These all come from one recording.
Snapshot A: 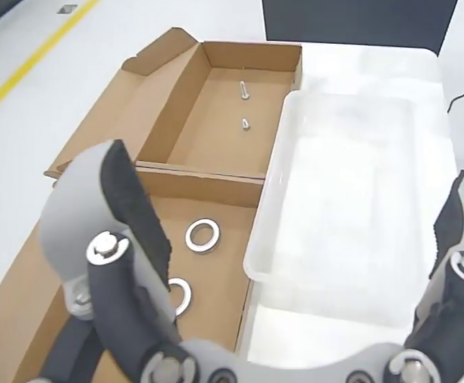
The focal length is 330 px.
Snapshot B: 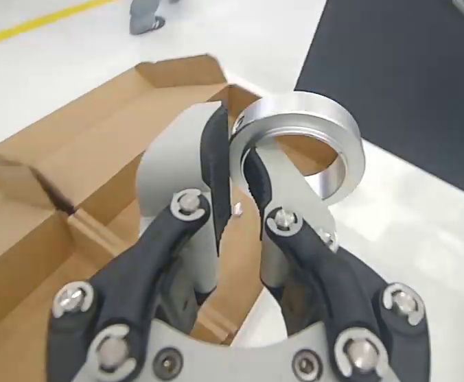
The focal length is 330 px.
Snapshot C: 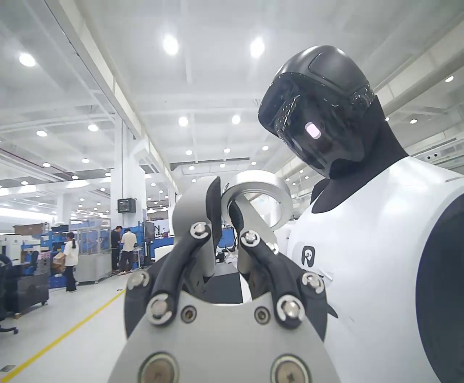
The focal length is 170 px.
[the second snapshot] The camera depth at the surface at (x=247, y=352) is 6.7 cm.
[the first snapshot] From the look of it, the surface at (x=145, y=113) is 62.6 cm from the camera.
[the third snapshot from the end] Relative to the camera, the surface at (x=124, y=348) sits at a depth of 7.3 cm.
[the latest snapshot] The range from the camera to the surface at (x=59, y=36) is 257.2 cm.
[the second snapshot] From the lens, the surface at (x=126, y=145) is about 44.8 cm away.
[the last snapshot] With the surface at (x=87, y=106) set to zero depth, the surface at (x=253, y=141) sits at 247.8 cm.
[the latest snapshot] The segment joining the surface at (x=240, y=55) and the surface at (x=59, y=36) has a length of 328.8 cm.
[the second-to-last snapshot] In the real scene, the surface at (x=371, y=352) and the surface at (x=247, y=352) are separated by 2.3 cm, point to point.
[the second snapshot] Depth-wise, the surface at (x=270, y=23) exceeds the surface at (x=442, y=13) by 143.6 cm.
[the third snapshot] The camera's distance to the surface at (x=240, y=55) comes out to 350.6 cm.
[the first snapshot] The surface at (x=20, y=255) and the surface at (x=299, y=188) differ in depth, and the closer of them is the surface at (x=299, y=188).
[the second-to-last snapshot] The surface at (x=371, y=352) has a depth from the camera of 6.4 cm.
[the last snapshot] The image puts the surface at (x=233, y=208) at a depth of 12.6 cm.
